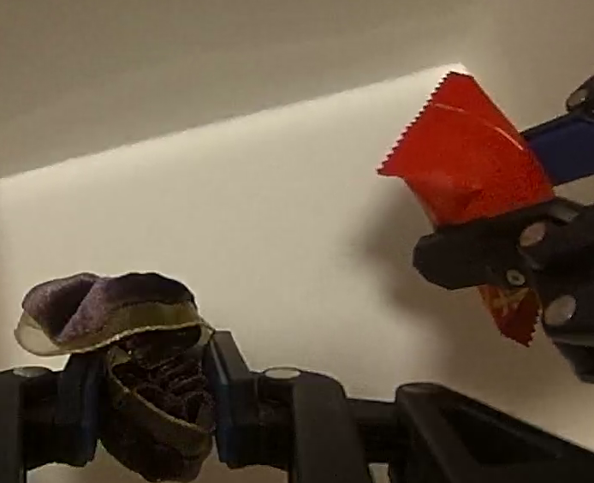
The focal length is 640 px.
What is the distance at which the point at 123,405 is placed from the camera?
4.93 inches

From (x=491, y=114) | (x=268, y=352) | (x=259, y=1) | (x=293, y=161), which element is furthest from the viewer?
(x=293, y=161)

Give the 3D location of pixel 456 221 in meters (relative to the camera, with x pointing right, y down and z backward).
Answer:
(0.042, -0.005, -0.164)

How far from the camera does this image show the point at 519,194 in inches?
6.36

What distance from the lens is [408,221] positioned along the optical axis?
26.0cm

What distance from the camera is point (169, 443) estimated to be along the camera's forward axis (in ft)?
0.412

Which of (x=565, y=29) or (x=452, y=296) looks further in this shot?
(x=452, y=296)

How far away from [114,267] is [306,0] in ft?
0.410

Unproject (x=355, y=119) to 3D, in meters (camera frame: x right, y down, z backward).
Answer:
(0.027, -0.053, -0.278)

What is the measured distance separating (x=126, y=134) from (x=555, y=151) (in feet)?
0.551

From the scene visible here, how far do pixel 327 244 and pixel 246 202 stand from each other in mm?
37

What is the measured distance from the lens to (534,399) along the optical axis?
23.5 centimetres

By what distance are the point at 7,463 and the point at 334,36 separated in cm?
21.2

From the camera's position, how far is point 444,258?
16.5 cm

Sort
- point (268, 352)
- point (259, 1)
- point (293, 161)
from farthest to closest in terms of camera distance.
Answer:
point (293, 161), point (268, 352), point (259, 1)

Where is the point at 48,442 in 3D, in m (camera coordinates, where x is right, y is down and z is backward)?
(-0.039, 0.033, -0.094)

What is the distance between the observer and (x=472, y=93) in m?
0.176

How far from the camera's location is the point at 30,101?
213 mm

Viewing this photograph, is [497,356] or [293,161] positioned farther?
[293,161]

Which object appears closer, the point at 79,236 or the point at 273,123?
the point at 79,236

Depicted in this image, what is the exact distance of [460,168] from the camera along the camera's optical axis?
0.163 metres

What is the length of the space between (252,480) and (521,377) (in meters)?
0.110

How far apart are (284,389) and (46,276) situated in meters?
0.161
